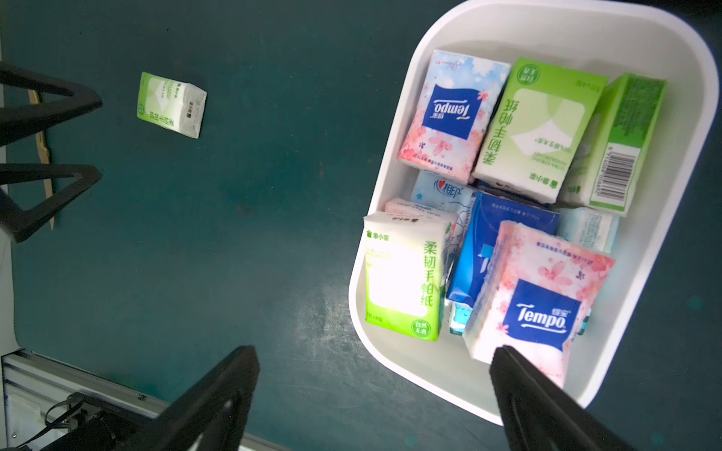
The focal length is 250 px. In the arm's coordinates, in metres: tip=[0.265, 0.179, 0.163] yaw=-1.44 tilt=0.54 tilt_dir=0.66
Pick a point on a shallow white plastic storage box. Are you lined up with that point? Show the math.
Shallow white plastic storage box: at (566, 27)
Going straight down, the gripper lands at: (405, 306)
Offset right in the picture ≈ 0.096 m
Offset up in the picture ≈ 0.166 m
Picture right, in the arm's axes = (cos(yaw), sin(yaw)) = (cos(-1.44), sin(-1.44)) = (0.130, -0.991)
Picture up, in the arm's axes = (-sin(yaw), cos(yaw)) = (0.991, 0.130)
Move = offset right * picture right + offset up * picture up = 0.096 * (0.130, -0.991) + 0.166 * (0.991, 0.130) = (0.177, -0.074) m
Target = tip + move = (0.265, 0.179) + (0.177, -0.074) = (0.442, 0.105) m
Length of the move = sqrt(0.177^2 + (-0.074)^2) = 0.192 m
Lined up (within 0.02 m)? 0.192 >= 0.02, so no
